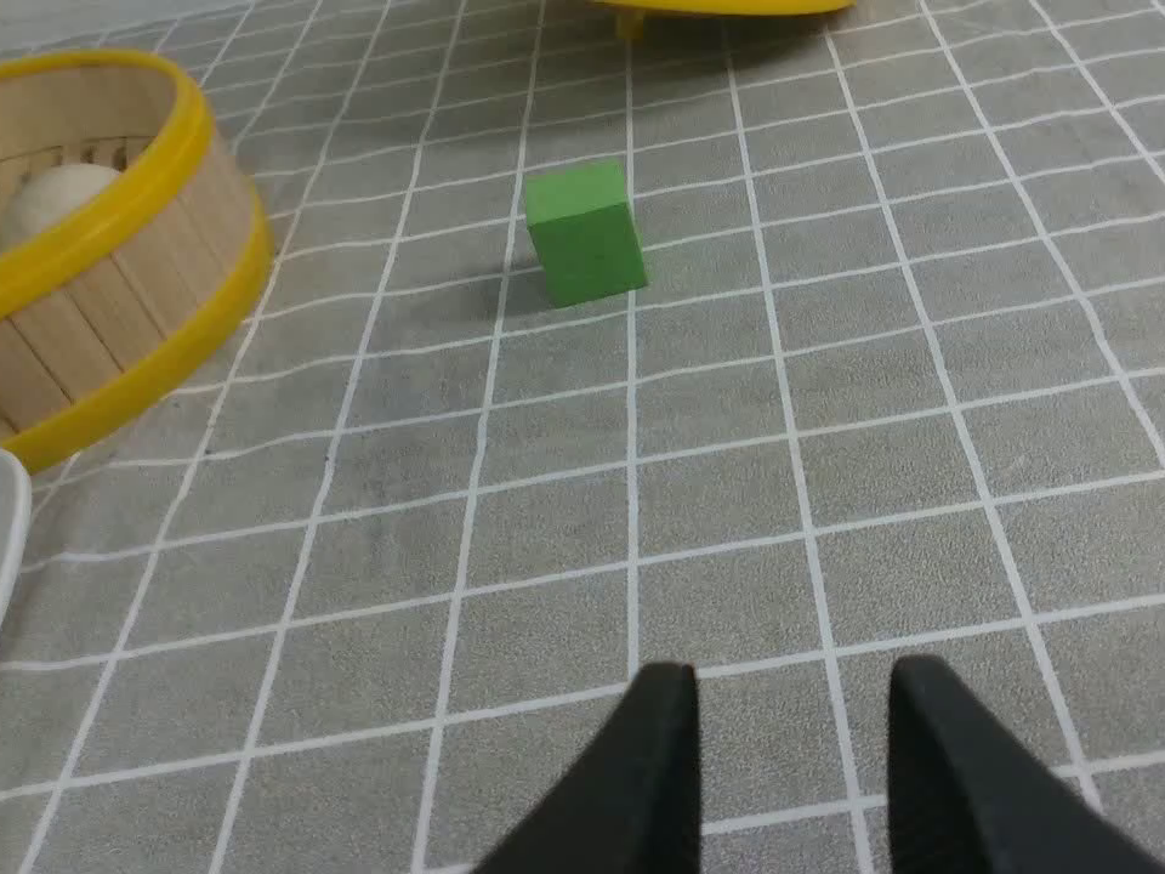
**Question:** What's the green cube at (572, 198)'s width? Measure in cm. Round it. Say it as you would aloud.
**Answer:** four centimetres

